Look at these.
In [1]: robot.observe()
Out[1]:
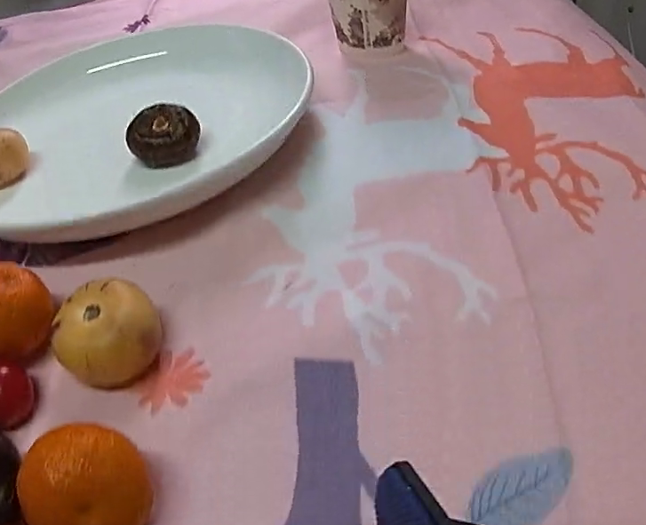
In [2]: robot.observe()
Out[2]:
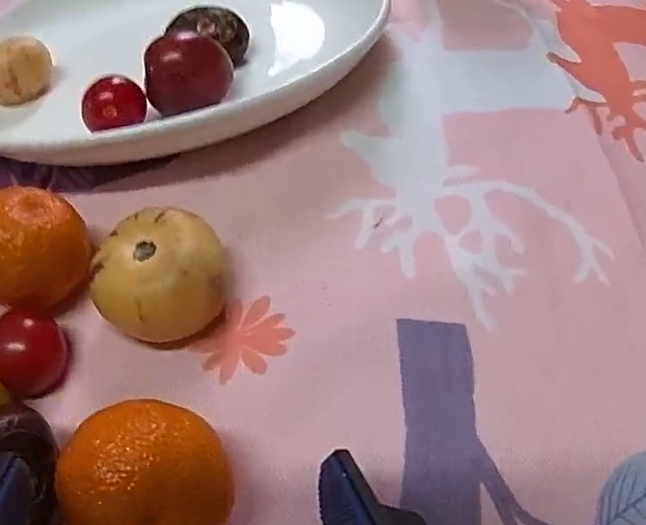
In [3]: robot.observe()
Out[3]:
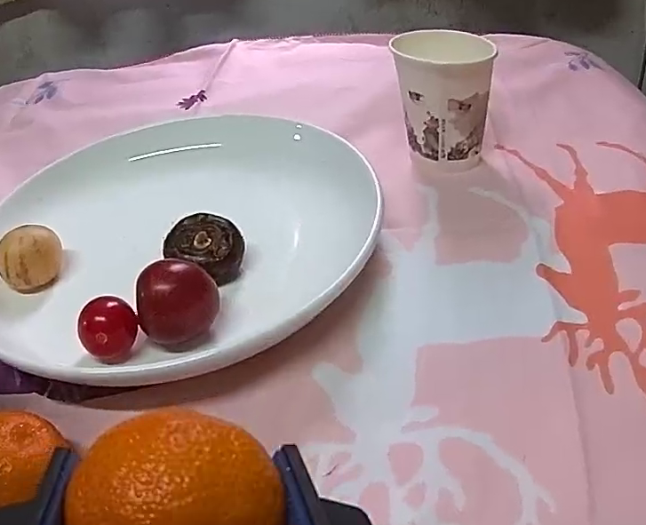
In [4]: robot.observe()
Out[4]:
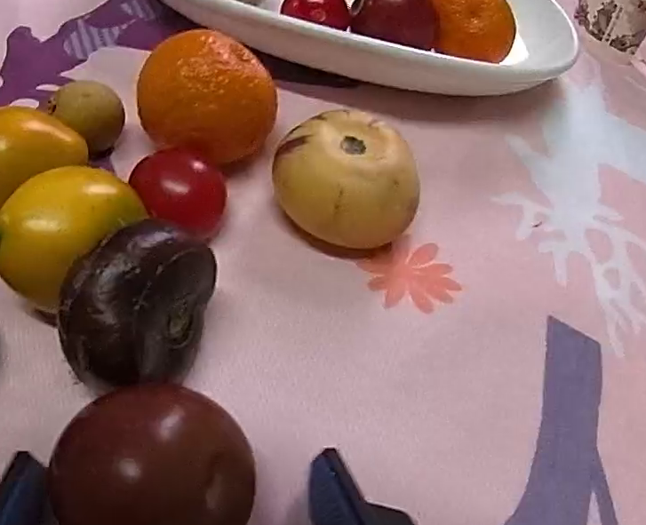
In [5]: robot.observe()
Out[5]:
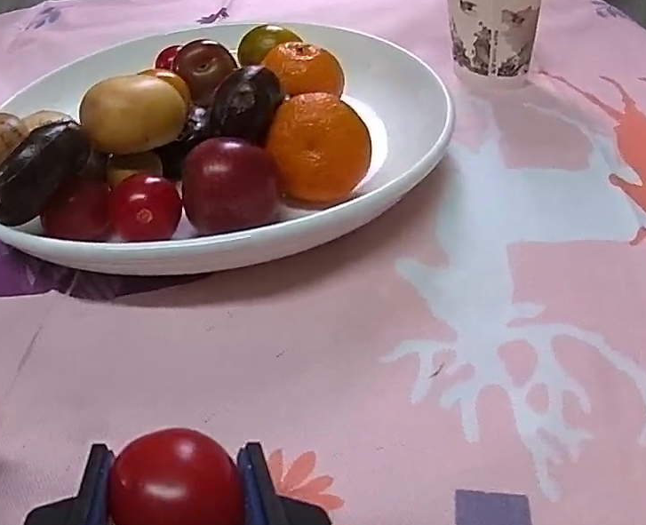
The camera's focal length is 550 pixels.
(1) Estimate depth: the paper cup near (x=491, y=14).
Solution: 30.2 cm.
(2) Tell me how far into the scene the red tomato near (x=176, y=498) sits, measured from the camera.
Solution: The camera is 9.5 cm from the red tomato near (x=176, y=498).
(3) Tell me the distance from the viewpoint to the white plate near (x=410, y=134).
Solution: Its depth is about 26.5 cm.
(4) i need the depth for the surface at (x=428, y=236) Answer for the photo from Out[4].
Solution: I'd say 18.3 cm.
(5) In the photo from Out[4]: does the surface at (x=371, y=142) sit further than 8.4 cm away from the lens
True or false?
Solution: True.
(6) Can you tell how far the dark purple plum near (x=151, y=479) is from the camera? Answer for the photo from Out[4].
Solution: 8.4 cm or so.
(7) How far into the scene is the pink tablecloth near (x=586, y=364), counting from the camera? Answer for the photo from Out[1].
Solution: About 20.1 cm from the camera.
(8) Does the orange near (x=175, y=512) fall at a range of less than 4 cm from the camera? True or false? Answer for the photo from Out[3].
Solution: False.
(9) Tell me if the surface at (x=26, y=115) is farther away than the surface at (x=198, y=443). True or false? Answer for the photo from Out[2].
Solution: True.
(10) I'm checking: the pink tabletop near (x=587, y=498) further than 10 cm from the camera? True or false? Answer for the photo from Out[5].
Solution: True.
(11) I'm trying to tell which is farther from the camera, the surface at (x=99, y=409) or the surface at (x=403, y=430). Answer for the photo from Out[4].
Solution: The surface at (x=403, y=430), by depth.
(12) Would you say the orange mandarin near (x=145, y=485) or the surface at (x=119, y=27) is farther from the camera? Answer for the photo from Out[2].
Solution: The surface at (x=119, y=27) is further.
